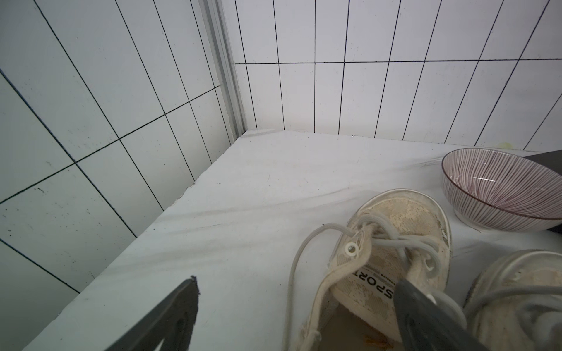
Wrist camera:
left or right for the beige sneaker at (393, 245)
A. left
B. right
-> B
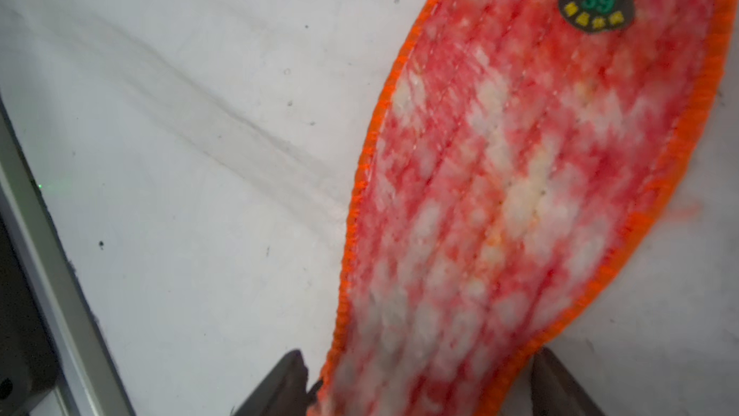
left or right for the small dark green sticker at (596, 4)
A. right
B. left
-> A
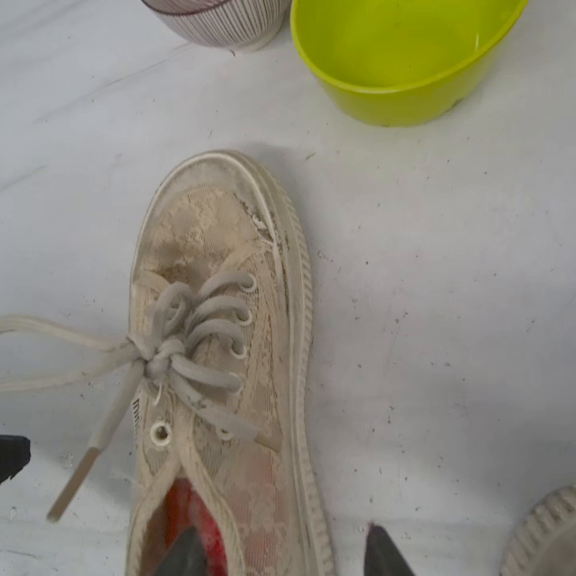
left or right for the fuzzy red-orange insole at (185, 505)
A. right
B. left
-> B
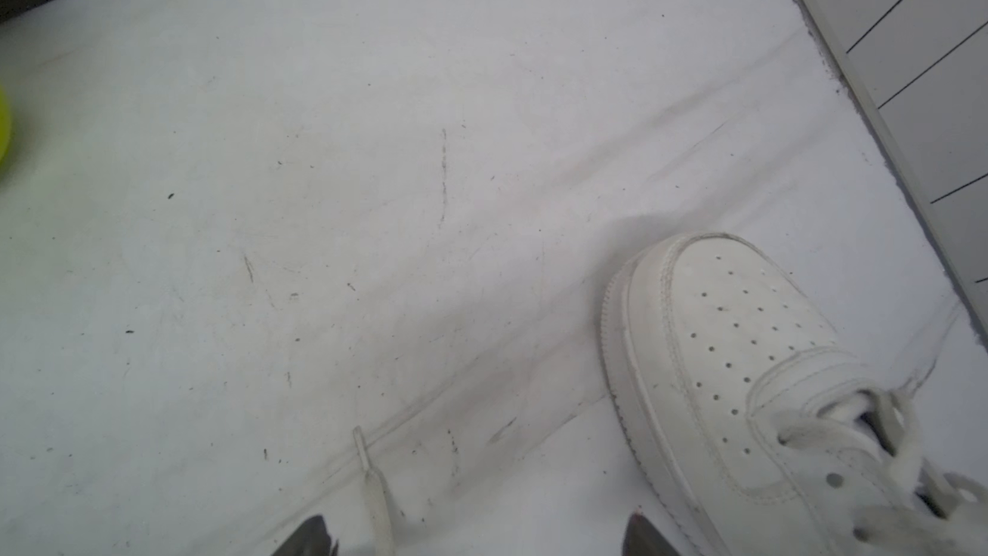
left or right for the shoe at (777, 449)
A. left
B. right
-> B
